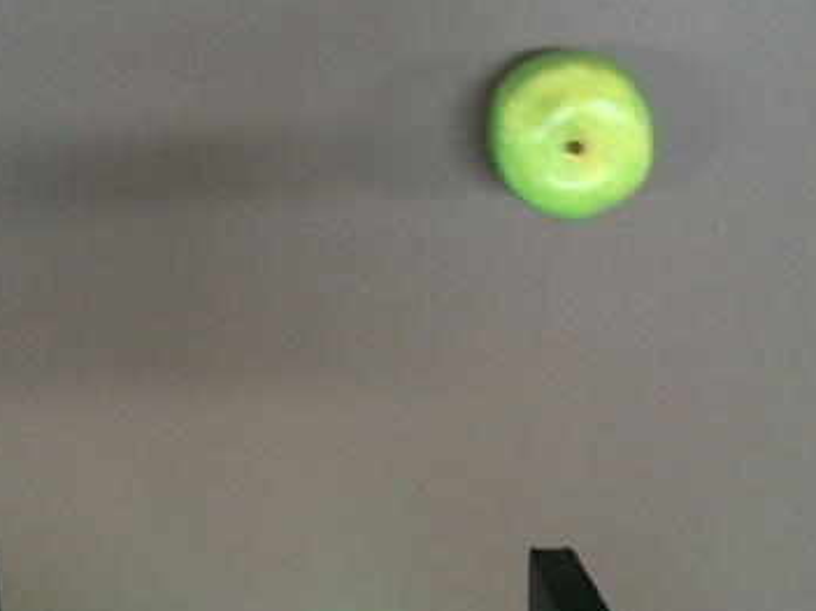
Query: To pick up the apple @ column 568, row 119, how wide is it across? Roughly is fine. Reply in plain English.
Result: Around 0.08m, I'd say.
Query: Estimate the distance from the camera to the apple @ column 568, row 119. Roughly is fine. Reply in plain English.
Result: Somewhere near 0.42m.
